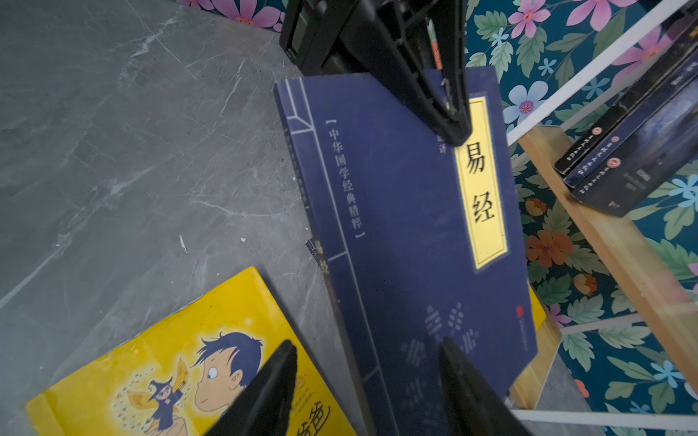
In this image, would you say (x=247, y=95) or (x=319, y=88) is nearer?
(x=319, y=88)

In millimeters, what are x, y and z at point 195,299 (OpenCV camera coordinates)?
(-151, 74, 218)

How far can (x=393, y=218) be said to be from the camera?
0.114 meters

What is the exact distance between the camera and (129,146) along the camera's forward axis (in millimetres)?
244

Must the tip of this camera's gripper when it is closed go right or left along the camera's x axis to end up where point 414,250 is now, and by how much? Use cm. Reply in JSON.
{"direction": "right", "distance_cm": 2.5}

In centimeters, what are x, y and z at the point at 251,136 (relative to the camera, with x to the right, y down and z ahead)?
(-15.2, -9.4, 32.8)

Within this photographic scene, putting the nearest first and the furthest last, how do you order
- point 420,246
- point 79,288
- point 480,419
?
point 480,419 < point 420,246 < point 79,288

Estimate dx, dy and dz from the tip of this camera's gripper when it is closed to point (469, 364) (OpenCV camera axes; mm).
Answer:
(34, -5, -16)

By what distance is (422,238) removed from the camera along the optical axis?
0.123 metres

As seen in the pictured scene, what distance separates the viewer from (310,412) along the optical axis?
21.0cm

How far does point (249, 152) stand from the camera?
314 millimetres

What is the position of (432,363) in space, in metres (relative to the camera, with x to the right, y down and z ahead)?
(0.032, 0.069, 0.118)

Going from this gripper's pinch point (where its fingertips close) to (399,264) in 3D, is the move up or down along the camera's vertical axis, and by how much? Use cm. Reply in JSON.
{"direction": "up", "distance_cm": 2.7}

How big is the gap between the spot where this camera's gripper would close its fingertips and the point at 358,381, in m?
0.015

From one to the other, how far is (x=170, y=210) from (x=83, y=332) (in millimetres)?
103

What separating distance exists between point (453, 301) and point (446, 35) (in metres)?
0.127

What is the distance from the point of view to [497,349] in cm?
14.5

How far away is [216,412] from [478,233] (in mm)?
223

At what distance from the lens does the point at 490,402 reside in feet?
0.212

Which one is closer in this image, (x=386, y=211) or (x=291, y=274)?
(x=386, y=211)

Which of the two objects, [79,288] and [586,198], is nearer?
[79,288]

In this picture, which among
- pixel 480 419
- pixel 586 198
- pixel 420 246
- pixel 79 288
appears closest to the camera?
pixel 480 419

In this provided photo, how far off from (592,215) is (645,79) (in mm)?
119

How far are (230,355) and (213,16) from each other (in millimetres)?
462

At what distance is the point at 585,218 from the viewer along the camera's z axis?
0.793 ft

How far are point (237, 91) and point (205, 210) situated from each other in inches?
7.35

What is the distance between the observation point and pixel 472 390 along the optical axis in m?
0.068
